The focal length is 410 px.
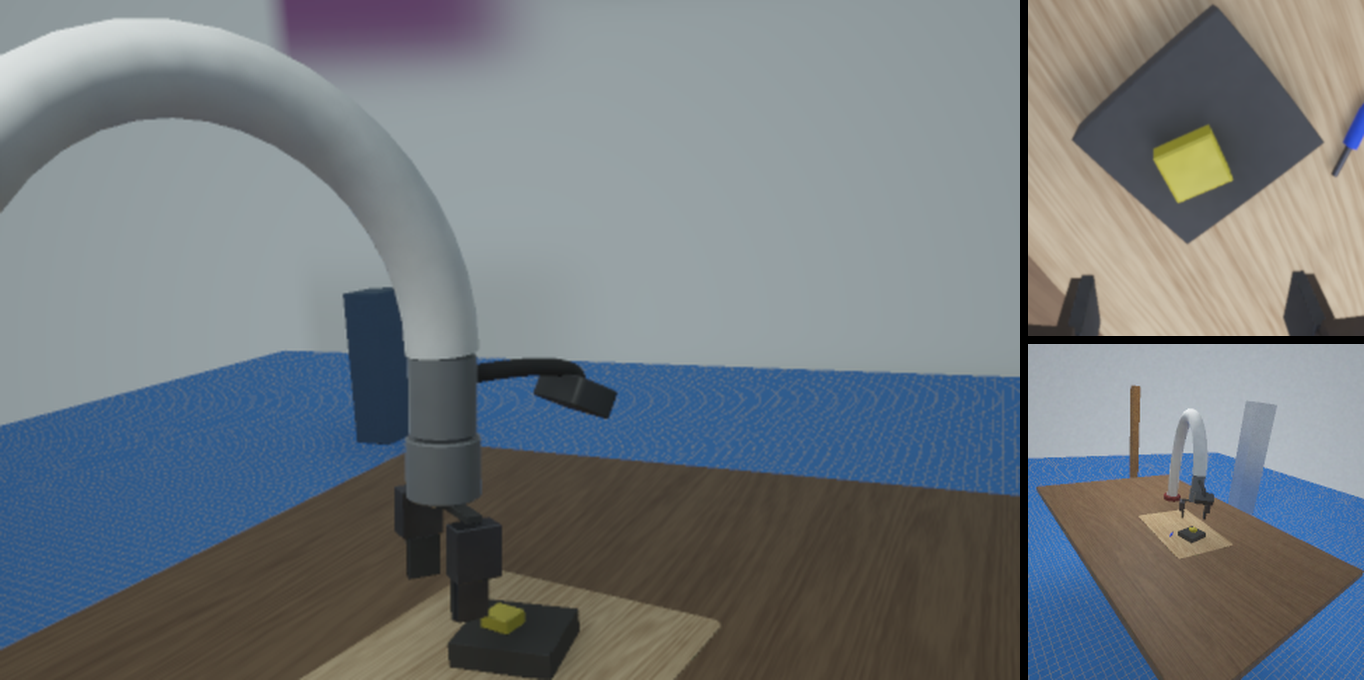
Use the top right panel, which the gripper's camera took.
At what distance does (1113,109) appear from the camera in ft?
0.53

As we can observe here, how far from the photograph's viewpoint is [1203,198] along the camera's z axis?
18.3 cm

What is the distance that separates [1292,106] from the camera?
16.6cm

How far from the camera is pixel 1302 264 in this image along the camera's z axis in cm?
23.4

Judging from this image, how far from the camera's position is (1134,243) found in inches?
8.58

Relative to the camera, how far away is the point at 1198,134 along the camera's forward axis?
0.532 ft

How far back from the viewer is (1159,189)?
17.9 cm

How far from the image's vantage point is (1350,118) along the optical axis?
19.3 centimetres

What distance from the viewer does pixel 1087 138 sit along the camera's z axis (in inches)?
6.53
